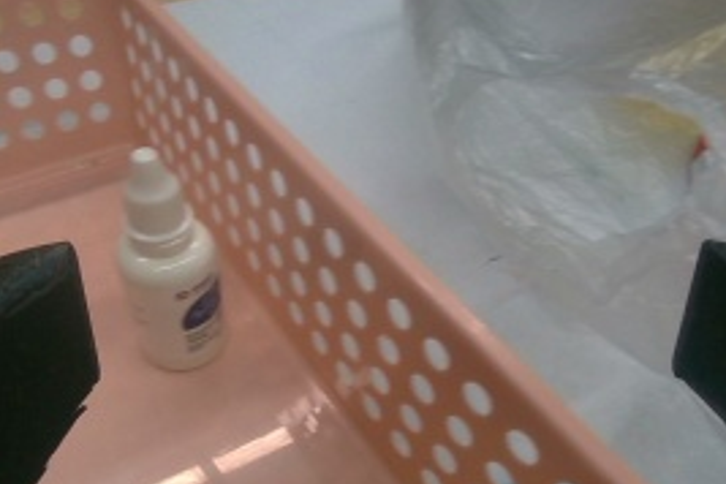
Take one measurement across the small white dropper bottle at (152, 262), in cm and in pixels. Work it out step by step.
Real size ≈ 2.9 cm
Endpoints: (120, 271), (212, 246)
Size in the image = √((212 − 120)² + (271 − 246)²) = 95 px
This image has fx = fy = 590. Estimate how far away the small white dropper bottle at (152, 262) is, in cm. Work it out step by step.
Distance from the camera = focal length × real size / size in the image = 590 × 2.9 / 95 = 18.0 cm
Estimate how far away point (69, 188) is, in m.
0.266
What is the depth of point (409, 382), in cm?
16.3
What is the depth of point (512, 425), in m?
0.133
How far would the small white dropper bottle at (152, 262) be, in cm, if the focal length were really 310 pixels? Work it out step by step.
Distance from the camera = focal length × real size / size in the image = 310 × 2.9 / 95 = 9.5 cm
